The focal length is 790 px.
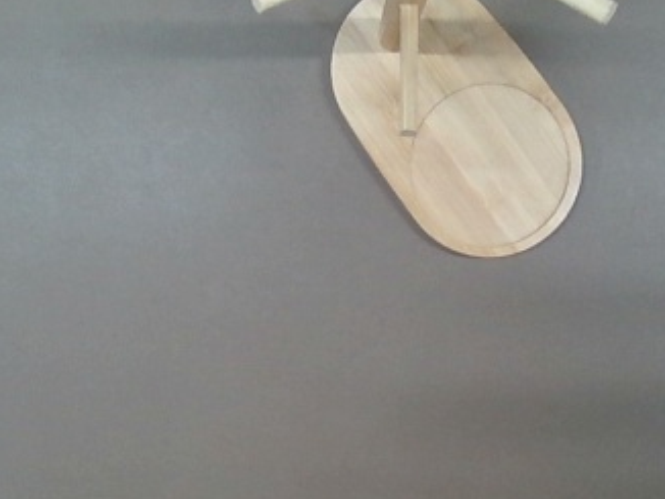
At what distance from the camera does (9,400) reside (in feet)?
1.994

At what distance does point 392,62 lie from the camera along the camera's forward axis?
1.931ft

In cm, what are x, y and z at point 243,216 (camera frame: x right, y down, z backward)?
(-6.6, -2.3, -60.2)

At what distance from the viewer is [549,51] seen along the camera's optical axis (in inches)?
23.43

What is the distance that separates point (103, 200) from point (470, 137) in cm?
27.7

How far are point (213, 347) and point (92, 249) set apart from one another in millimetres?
116

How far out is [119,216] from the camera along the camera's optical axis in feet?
1.975

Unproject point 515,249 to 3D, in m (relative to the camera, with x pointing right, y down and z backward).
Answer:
(0.138, 0.001, -0.595)

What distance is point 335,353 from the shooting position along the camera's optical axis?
0.605 metres

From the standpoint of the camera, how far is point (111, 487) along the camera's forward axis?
610 millimetres

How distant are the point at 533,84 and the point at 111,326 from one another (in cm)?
36.5

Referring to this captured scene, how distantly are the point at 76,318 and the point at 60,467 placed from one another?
118 millimetres

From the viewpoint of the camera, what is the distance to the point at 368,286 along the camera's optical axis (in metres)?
0.603

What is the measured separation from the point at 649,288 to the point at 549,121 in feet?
0.494

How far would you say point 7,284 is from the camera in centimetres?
60.5

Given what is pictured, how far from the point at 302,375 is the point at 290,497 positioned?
0.323ft

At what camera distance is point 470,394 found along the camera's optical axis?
0.605m

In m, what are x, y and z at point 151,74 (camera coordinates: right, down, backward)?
(-0.132, -0.128, -0.598)
